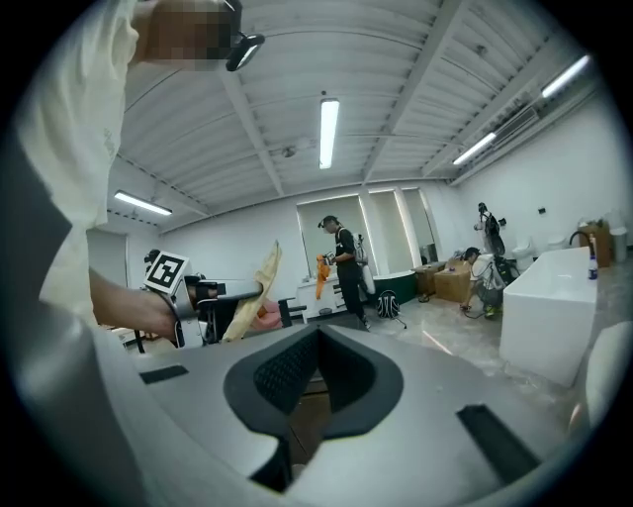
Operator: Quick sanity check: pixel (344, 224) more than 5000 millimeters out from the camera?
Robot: no
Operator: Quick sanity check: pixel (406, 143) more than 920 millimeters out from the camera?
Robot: yes
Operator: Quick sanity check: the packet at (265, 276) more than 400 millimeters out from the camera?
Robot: no
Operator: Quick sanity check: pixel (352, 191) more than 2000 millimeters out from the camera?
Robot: yes
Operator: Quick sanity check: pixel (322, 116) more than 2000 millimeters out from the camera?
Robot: no
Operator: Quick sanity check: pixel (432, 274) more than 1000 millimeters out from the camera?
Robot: yes
